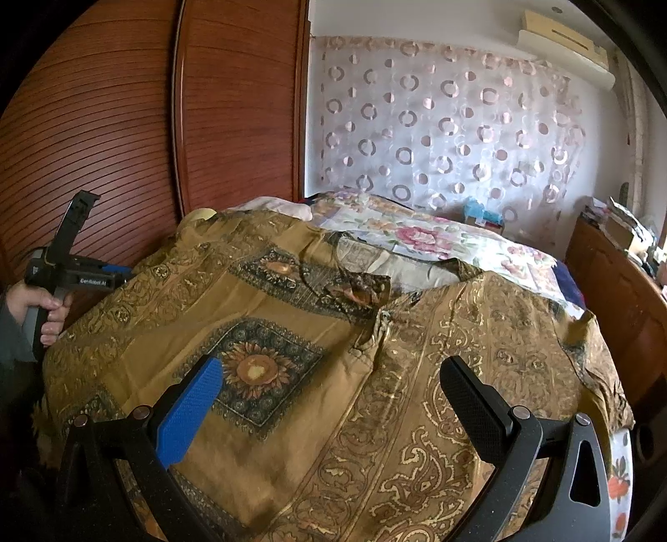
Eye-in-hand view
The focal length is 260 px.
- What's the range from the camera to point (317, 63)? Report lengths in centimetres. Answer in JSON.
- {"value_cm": 168.4}
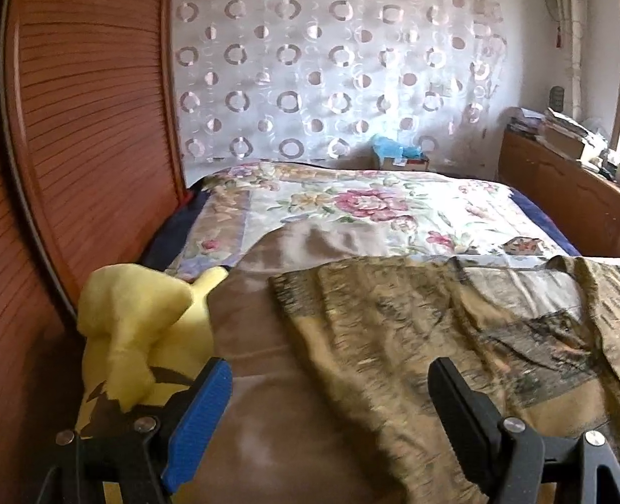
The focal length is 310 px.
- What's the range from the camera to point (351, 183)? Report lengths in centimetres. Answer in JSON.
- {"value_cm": 123.2}
